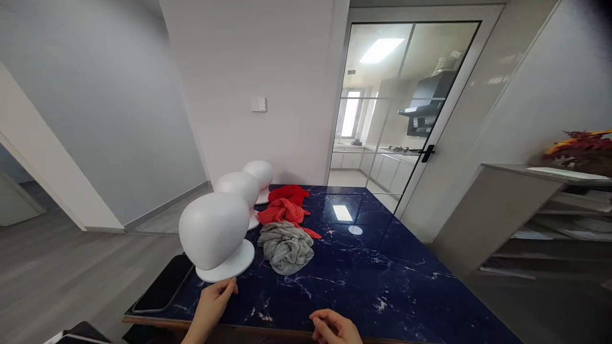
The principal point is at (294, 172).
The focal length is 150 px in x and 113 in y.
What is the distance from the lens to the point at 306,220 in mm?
650

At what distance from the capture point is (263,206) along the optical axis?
76.5cm

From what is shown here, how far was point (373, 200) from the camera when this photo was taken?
0.828m

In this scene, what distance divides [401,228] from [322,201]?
367mm

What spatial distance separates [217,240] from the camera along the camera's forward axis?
32.6 cm

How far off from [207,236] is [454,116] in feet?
5.084

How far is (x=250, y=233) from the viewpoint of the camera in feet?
1.894

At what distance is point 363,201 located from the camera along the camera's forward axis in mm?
819

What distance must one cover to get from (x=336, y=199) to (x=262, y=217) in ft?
1.432

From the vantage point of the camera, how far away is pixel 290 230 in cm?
50.6

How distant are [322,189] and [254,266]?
66.6cm

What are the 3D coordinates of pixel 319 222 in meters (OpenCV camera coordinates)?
(0.108, 0.286, 0.636)

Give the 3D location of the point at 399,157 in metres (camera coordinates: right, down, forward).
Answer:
(1.574, -0.307, 2.213)

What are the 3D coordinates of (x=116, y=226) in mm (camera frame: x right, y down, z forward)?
(-1921, 770, 1599)

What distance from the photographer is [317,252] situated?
48.5 centimetres

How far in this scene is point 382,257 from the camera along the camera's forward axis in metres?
0.474
